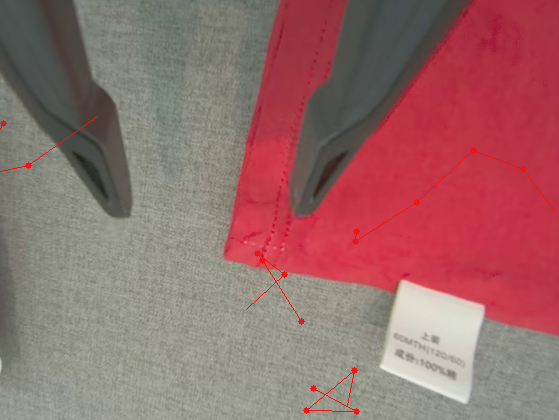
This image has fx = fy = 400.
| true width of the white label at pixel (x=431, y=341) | 27 mm |
